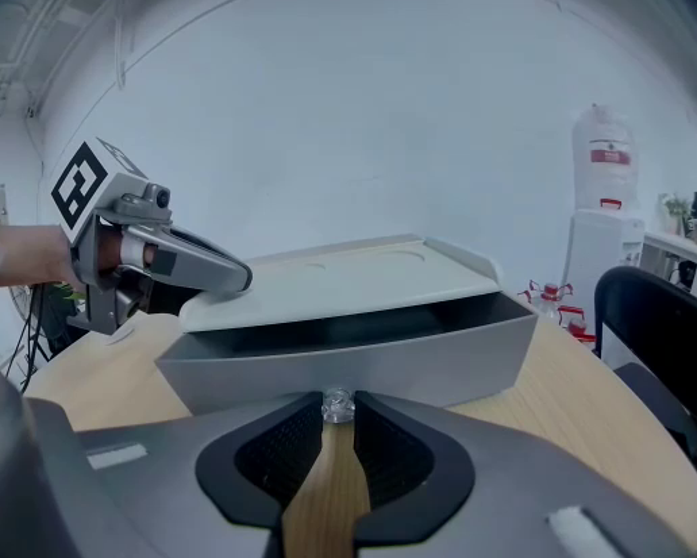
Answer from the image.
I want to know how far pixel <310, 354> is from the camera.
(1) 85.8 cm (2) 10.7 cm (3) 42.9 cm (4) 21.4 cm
(2)
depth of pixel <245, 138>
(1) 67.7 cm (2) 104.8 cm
(1)
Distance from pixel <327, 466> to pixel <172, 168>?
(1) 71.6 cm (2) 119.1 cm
(2)
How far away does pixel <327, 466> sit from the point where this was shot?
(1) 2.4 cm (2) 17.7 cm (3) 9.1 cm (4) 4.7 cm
(3)
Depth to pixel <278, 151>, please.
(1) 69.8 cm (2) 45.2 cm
(1)
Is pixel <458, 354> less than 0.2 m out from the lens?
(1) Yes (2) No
(1)
